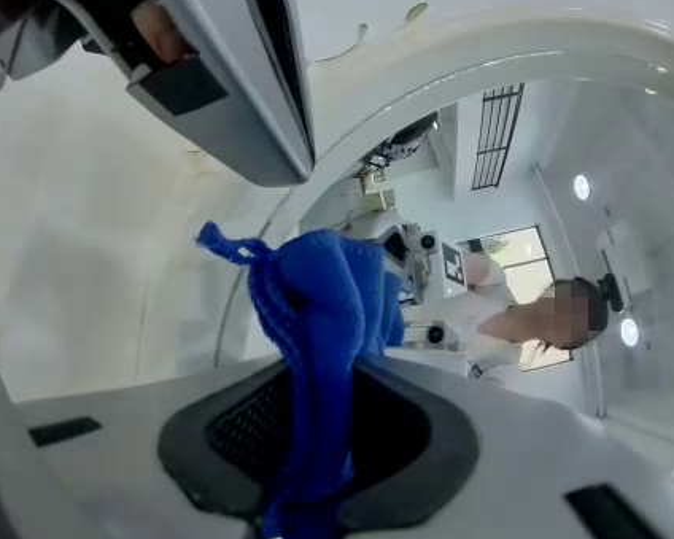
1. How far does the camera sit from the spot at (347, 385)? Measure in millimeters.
87 millimetres
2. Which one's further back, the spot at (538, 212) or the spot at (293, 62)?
the spot at (538, 212)
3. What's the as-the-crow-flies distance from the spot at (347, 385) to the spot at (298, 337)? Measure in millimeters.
25 millimetres
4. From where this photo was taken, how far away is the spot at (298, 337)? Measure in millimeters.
89 millimetres
